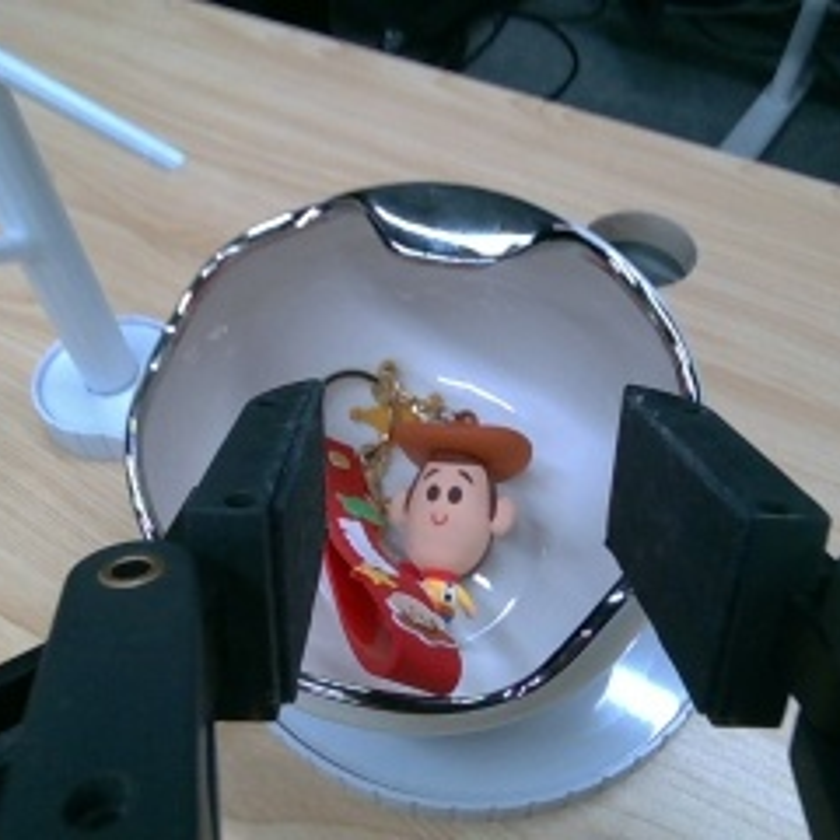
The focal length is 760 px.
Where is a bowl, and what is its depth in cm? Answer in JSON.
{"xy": [474, 320], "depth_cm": 23.3}
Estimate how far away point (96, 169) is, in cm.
38.5
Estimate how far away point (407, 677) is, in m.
0.157
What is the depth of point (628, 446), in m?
0.100
